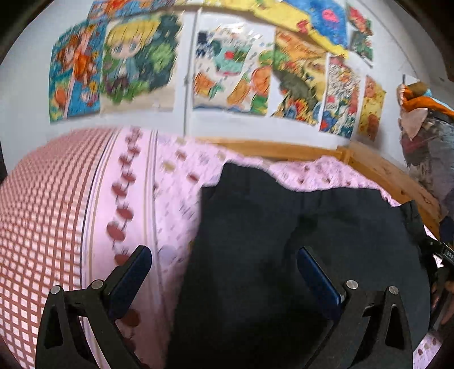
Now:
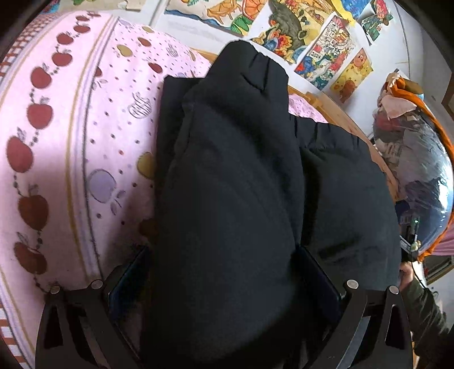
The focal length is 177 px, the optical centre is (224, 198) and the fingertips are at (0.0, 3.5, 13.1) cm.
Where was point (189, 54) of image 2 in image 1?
[218, 156]
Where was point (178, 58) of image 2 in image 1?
[210, 163]
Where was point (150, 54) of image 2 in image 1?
[187, 166]
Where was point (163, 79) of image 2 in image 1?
[200, 186]
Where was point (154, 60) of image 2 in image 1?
[191, 170]
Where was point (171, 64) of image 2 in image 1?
[205, 170]
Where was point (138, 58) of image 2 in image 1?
[180, 171]
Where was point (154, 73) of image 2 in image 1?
[193, 181]
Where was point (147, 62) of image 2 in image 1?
[187, 174]
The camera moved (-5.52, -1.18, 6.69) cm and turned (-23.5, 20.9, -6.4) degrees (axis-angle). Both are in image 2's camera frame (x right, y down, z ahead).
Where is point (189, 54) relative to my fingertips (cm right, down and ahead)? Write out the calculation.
In image 1: (218, 156)
Lens distortion: too large to triangulate
Estimated depth: about 19.8 cm
Right of the camera: about -5.3 cm
Down from the camera: about -21.7 cm
From the fingertips = (right, down, depth) - fingertips = (-5.3, -21.7, 19.8) - (0.0, 3.5, 13.1) = (-5.3, -25.2, 6.7) cm
Between the fingers? no
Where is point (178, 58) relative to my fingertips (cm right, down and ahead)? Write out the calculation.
In image 1: (210, 163)
Lens distortion: too large to triangulate
Estimated depth: about 16.9 cm
Right of the camera: about -5.9 cm
Down from the camera: about -17.9 cm
From the fingertips = (right, down, depth) - fingertips = (-5.9, -17.9, 16.9) - (0.0, 3.5, 13.1) = (-5.9, -21.4, 3.8) cm
Between the fingers? no
